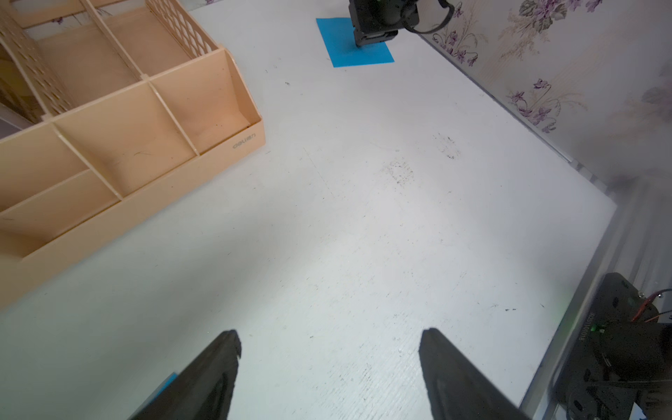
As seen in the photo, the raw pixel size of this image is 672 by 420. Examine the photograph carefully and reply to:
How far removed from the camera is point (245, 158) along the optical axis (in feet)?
1.03

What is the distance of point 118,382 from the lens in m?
0.21

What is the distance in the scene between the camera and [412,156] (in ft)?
1.18

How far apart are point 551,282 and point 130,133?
1.775 ft

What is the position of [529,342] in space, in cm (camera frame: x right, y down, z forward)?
(24.0, 15.5, 28.6)

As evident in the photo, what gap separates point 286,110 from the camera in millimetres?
354

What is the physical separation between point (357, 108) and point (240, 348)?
1.164ft

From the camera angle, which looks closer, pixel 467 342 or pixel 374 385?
pixel 374 385

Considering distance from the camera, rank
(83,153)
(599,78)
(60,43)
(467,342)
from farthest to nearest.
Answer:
(599,78) → (60,43) → (467,342) → (83,153)

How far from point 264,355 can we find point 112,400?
0.13 meters

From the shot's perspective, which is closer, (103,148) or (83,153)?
(83,153)

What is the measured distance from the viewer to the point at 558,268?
0.33 m

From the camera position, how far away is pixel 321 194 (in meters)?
0.31

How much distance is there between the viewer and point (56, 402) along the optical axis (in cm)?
20.3

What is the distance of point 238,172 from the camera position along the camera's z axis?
1.003 ft

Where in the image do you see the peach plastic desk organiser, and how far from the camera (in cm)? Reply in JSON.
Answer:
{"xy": [217, 109], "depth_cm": 29.7}

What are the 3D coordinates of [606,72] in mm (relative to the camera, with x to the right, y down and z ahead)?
(455, -209, 390)

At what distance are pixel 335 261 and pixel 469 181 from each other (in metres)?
0.24
